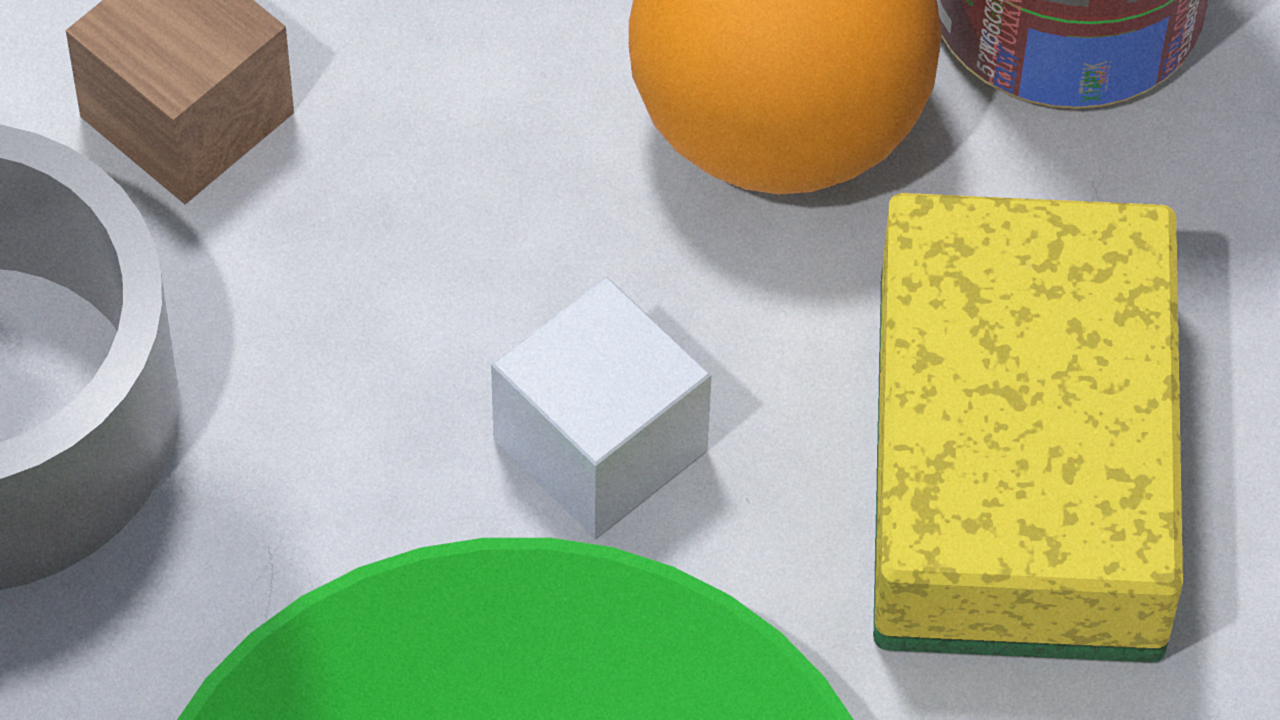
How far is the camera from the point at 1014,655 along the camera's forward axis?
98.1 centimetres

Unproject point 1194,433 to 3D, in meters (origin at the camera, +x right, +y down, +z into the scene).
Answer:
(0.125, 0.017, 1.012)

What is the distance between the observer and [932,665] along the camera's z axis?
981 millimetres

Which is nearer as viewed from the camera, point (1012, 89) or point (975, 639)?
point (975, 639)

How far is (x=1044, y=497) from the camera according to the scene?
3.160 feet

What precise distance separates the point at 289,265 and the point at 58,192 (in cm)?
6.5

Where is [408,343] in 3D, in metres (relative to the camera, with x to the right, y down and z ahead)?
(-0.053, -0.004, 1.021)

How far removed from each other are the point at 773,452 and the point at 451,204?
0.098 meters

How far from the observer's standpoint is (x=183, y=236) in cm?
103.5

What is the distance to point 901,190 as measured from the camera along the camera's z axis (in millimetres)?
1044

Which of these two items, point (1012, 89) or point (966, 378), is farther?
point (1012, 89)

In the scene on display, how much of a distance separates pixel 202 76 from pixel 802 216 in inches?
5.59

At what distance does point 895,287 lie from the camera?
99.0 cm

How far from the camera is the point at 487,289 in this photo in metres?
1.029

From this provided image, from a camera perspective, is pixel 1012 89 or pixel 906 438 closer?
pixel 906 438

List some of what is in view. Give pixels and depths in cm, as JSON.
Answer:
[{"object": "cube", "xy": [600, 406], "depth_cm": 97.4}]

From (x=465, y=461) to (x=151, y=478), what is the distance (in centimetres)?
7.0

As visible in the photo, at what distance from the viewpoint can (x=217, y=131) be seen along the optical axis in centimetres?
102.9
